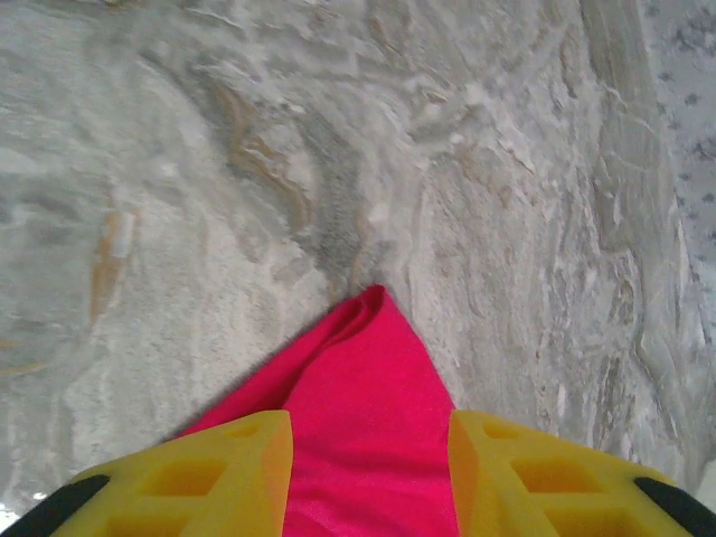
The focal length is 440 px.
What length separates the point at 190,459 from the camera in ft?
0.233

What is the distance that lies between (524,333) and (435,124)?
178 millimetres

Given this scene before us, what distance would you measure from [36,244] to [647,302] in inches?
20.11

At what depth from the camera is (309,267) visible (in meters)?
0.233

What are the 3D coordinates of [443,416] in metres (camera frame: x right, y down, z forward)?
(0.054, 0.099, 0.293)

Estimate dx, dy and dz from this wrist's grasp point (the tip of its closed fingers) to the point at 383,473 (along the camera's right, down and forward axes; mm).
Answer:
(11, 91, 176)

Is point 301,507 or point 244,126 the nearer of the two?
point 244,126

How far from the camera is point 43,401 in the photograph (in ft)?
0.576

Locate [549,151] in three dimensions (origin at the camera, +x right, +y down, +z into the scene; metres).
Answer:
(0.141, -0.089, 0.331)

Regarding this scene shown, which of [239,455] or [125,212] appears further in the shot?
[125,212]

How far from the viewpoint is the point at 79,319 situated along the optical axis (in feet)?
0.587

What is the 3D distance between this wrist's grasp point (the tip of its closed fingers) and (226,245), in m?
0.140

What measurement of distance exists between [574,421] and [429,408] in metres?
0.200

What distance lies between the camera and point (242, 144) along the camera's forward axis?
206mm

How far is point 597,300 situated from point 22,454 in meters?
0.418

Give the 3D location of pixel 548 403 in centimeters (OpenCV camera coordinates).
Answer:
(16.0, 11.6, 37.7)

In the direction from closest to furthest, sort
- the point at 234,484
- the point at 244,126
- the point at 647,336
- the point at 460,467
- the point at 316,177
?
1. the point at 234,484
2. the point at 460,467
3. the point at 244,126
4. the point at 316,177
5. the point at 647,336

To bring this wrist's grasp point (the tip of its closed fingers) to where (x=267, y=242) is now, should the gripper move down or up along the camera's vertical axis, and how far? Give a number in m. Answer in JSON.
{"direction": "up", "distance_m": 0.048}

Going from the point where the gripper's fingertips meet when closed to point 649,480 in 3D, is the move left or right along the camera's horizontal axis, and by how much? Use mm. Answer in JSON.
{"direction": "right", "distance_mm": 40}

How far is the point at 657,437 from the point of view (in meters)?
0.513

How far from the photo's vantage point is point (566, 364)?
38.3 cm

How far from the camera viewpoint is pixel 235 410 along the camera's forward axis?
216 millimetres

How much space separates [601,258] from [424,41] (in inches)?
10.10

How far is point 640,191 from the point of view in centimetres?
41.5

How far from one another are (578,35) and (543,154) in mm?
99

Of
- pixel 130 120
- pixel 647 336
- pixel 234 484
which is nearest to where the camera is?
pixel 234 484
